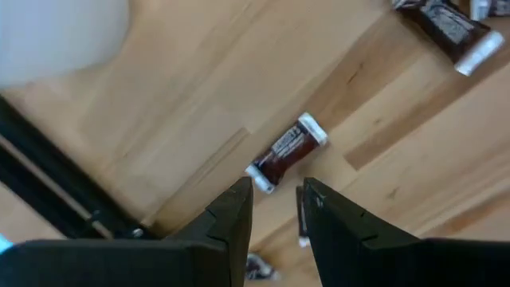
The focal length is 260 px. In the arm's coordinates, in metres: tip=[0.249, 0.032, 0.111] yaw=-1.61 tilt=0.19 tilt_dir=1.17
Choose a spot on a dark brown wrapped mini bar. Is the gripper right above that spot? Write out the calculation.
Dark brown wrapped mini bar: at (286, 154)
Where the gripper would land: (294, 128)
Gap right in the picture ≈ -0.007 m
Gap up in the picture ≈ -0.024 m
Picture right, in the arm's axes = (cos(yaw), sin(yaw)) = (cos(-1.61), sin(-1.61)) = (-0.039, -0.999)
Picture up, in the arm's axes = (-sin(yaw), cos(yaw)) = (0.999, -0.039)
Move = gap right · picture right + gap up · picture up = -0.007 · (-0.039, -0.999) + (-0.024) · (0.999, -0.039) = (-0.024, 0.008) m
New position = tip + move = (0.249, 0.032) + (-0.024, 0.008) = (0.225, 0.040) m
Distance to move = √((-0.024)² + 0.008²) = 0.025 m
Lined up (within 0.02 m)? 0.025 ≥ 0.02, so no
